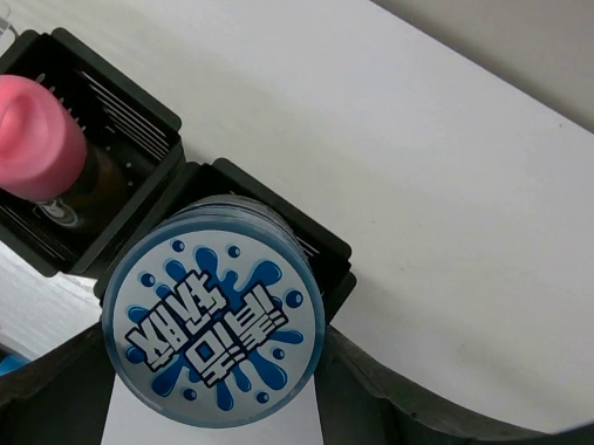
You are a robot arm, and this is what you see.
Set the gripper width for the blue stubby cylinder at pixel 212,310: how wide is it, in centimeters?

About 6.1 cm

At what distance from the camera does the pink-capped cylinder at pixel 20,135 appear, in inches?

About 6.5 in

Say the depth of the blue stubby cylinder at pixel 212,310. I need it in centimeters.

About 12.4 cm

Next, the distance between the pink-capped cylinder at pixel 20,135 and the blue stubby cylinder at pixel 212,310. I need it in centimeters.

About 10.3 cm

